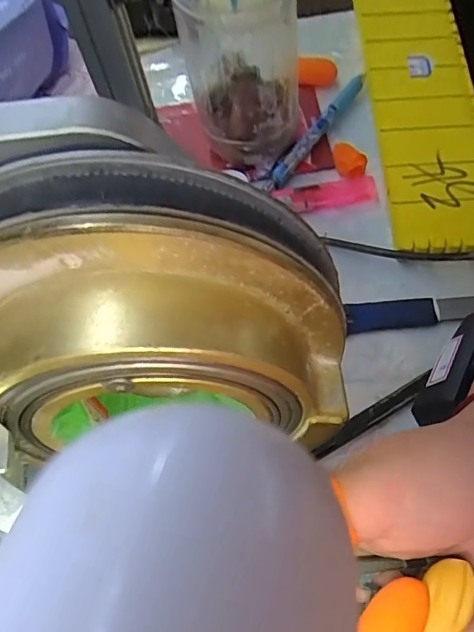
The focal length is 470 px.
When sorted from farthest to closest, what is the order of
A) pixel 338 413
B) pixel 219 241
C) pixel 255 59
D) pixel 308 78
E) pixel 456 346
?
pixel 308 78 → pixel 255 59 → pixel 456 346 → pixel 338 413 → pixel 219 241

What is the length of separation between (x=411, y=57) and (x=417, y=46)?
1.7 centimetres

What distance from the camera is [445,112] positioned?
15.93 inches

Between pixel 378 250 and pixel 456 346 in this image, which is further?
pixel 378 250

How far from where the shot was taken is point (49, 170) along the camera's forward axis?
4.65 inches

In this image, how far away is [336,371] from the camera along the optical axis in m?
0.157

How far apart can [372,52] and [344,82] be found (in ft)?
0.098

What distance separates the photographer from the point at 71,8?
26.9 centimetres

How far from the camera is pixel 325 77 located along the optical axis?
1.511 ft

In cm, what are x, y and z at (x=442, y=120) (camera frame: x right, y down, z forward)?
(16.4, -13.9, 40.1)

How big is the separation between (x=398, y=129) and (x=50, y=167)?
13.54 inches

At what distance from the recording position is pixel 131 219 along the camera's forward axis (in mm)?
108

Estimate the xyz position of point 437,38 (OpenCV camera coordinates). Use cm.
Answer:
(17.3, -21.3, 45.1)

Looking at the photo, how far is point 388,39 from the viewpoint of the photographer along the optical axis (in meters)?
0.458

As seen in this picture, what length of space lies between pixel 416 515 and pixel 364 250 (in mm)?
264

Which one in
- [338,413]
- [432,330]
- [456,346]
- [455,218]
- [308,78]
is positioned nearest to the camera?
[338,413]

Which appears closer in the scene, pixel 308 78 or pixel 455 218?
pixel 455 218

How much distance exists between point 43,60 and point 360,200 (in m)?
0.272

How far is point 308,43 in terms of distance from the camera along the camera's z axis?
476 mm

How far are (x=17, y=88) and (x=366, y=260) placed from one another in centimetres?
30.7

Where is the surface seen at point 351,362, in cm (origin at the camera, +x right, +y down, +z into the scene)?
(8.0, 3.6, 31.0)

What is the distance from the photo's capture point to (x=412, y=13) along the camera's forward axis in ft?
1.557

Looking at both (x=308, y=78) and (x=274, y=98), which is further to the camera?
(x=308, y=78)
